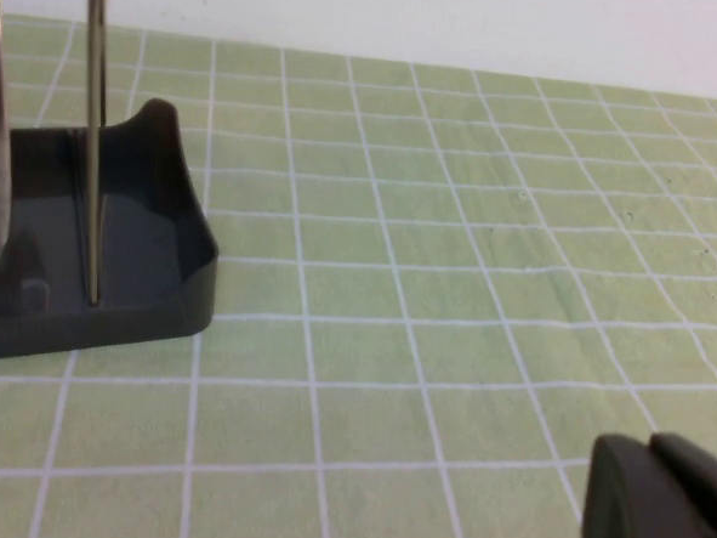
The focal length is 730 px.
When you look at this photo, can you tell me which of the two, the point at (364, 106) or the point at (225, 485), is positioned farther away from the camera that took it?
=> The point at (364, 106)
Let me know the depth of the point at (422, 295).
=> Around 0.445 m
Tell me the distance from the viewpoint to the point at (621, 16).
=> Around 0.692 m
Give me the direct distance from the point at (507, 159) to the point at (353, 51).
=> Around 0.188 m
How far does the camera sit from the point at (564, 89)?
=> Around 0.703 m
Who is nearer to the camera, the point at (507, 159) or the point at (353, 51)?
=> The point at (507, 159)
Say how far the point at (422, 295) is from the point at (564, 89).
=> Around 0.353 m
